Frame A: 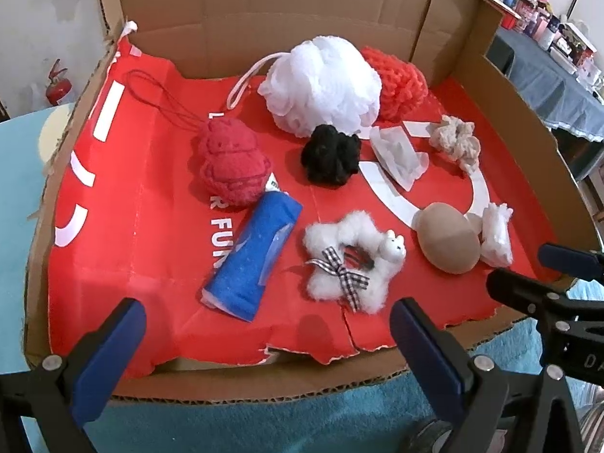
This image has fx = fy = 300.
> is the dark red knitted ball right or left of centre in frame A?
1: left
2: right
2
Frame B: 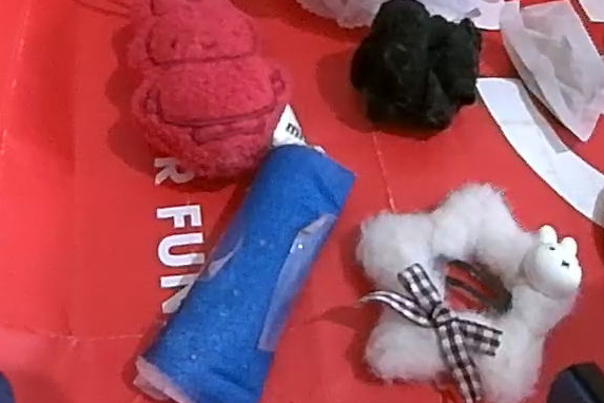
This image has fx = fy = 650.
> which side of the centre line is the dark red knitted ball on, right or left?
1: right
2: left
2
